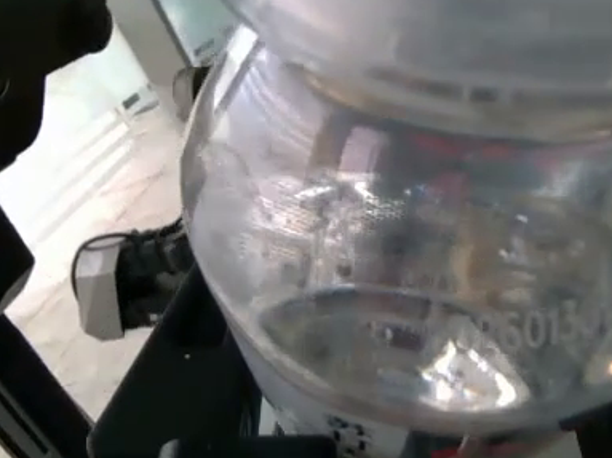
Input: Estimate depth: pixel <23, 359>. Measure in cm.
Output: 31.3 centimeters.
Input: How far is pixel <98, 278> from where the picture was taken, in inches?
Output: 29.9 inches.
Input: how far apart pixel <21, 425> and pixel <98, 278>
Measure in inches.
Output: 18.4 inches.
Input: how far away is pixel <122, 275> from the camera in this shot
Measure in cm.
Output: 76.4 centimeters.
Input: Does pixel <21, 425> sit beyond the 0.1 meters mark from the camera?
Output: Yep.
